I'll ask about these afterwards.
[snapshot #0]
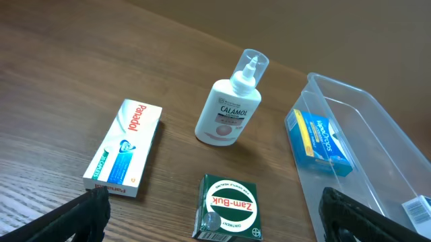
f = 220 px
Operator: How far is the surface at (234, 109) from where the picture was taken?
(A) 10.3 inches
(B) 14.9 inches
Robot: A
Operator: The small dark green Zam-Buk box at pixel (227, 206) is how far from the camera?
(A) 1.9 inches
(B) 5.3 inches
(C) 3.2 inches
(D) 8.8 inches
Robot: D
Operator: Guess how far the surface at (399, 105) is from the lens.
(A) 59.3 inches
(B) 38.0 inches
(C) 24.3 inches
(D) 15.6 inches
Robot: C
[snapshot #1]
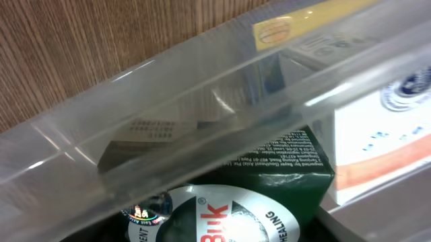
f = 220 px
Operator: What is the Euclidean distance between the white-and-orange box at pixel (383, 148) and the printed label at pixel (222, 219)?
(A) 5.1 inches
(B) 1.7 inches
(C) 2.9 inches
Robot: C
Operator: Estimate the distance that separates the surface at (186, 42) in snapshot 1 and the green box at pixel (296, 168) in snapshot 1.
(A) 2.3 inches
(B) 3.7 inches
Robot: B
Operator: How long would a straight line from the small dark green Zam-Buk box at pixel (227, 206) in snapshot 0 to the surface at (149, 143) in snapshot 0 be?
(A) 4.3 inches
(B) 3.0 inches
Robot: A
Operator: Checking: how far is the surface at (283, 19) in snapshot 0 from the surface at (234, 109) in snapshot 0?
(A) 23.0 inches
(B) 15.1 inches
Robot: B
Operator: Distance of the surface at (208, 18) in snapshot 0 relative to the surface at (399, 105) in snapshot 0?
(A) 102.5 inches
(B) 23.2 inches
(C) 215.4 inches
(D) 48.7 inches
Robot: B
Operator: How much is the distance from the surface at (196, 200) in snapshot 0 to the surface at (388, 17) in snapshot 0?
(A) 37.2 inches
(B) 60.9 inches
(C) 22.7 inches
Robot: C
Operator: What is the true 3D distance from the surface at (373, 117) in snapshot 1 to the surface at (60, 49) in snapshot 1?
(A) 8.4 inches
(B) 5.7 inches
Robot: B
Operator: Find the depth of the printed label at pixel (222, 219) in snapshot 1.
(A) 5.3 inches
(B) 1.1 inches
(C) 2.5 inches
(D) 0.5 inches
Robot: C
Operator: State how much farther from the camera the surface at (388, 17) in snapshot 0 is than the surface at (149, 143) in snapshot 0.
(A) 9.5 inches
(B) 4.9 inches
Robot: A
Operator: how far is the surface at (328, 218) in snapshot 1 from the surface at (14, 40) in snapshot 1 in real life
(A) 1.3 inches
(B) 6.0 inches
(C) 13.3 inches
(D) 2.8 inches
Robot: B
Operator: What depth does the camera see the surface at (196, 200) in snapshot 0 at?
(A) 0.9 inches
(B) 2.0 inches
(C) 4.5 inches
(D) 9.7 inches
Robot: D
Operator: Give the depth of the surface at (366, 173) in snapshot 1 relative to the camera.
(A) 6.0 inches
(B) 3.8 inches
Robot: B
